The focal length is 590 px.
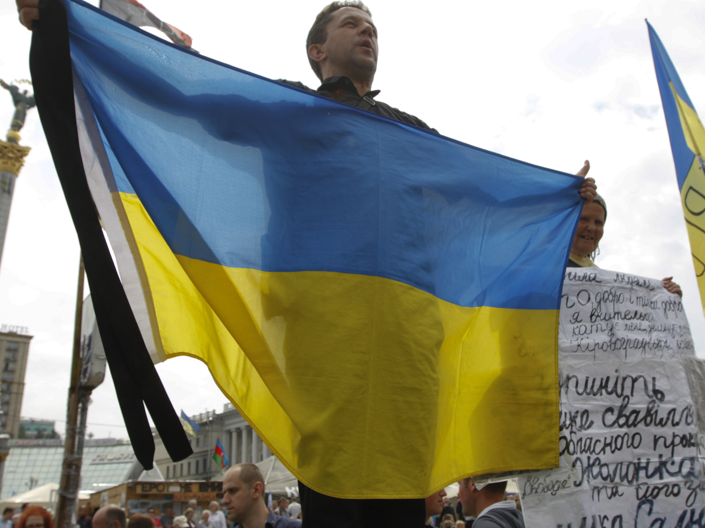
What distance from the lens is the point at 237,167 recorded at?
7.07ft

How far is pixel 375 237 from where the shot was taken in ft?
6.87

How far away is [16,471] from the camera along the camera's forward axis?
55.7 m

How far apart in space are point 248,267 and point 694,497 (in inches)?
85.5

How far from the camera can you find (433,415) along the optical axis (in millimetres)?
1996

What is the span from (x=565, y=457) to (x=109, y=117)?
221cm

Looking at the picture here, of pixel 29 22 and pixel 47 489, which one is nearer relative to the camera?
pixel 29 22

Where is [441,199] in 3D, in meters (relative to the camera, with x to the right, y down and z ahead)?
(0.37, -0.27, 2.44)

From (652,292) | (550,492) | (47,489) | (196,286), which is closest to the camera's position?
(196,286)

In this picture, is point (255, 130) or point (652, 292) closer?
point (255, 130)

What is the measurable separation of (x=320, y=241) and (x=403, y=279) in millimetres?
323

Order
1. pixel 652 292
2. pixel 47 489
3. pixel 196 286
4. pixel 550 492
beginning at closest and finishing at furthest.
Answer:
1. pixel 196 286
2. pixel 550 492
3. pixel 652 292
4. pixel 47 489

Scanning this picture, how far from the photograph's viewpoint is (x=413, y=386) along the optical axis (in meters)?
1.95

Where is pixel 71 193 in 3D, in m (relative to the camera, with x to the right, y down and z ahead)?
(-0.91, -0.23, 1.92)

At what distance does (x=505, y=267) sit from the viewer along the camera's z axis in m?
2.65

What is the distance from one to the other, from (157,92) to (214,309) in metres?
0.86

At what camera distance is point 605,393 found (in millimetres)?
2598

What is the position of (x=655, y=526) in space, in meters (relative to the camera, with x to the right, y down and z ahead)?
(1.26, 1.09, 2.45)

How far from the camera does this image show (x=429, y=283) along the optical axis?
221 centimetres

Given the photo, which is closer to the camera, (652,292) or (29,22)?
(29,22)

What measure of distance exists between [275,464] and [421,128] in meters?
15.9

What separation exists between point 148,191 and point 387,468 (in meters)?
1.23

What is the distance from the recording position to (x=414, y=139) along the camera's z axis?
8.03 ft
